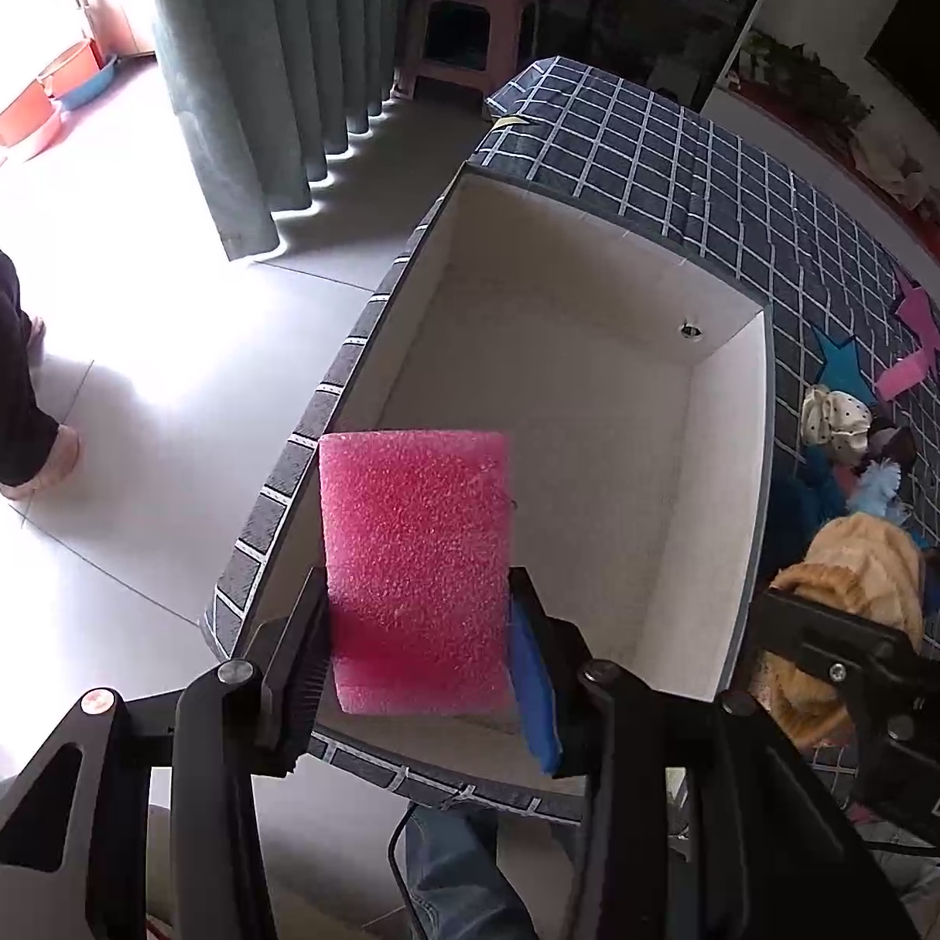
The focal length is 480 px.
<question>What's the actual width across the pink foam sponge in centimetres? Round it. Number only.</question>
<answer>4</answer>
<question>Say which is more distant from the camera: the open white-lined box or the pink foam sponge.</question>
<answer>open white-lined box</answer>
